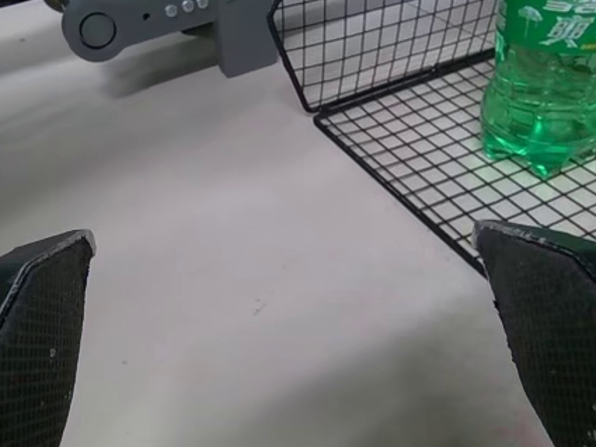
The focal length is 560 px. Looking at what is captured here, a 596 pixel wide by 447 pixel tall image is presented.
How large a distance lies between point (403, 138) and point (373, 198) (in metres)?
0.060

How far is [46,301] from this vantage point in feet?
0.245

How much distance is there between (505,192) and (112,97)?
26.0 cm

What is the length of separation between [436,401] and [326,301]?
59 mm

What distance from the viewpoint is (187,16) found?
13.53 inches

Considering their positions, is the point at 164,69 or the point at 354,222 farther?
the point at 164,69

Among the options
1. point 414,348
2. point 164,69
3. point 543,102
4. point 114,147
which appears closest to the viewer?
point 414,348

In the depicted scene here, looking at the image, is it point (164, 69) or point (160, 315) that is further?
point (164, 69)

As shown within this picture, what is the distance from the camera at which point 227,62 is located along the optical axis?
1.241 feet

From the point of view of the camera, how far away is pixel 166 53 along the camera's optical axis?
1.395ft

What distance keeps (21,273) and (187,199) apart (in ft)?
0.715

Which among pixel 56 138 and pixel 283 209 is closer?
pixel 283 209

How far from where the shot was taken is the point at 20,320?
0.214 ft

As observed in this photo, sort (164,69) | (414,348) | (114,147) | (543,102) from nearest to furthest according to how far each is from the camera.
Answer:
(414,348) → (543,102) → (114,147) → (164,69)

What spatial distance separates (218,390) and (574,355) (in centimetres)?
14.5

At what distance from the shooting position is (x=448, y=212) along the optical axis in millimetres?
276

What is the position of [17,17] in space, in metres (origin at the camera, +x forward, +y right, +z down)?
(0.515, -0.278, -0.205)

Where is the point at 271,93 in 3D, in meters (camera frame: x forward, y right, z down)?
(0.368, -0.018, -0.087)

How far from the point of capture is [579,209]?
275 mm

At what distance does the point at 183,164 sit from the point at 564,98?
0.194 metres

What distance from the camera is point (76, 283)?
89 mm

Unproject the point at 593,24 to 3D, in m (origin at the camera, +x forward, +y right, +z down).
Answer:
(0.241, 0.121, -0.082)

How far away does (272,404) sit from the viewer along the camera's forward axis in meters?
0.196
